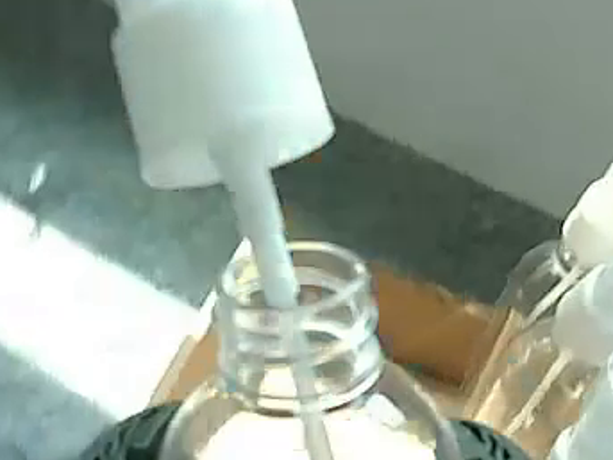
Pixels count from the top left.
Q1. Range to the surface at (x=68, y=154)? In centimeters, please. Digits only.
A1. 40.8

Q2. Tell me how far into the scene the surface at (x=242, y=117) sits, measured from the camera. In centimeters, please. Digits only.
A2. 8.6

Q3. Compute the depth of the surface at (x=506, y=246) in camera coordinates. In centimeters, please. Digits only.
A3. 42.0

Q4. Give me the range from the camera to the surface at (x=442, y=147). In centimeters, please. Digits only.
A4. 48.3

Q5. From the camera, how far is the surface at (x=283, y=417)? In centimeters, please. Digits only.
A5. 9.9

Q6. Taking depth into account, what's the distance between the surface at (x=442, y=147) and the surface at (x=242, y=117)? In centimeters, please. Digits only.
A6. 40.8

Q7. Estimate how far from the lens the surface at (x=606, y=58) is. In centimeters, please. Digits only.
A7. 40.7

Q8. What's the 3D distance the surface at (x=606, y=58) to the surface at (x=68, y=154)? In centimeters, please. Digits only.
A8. 27.4

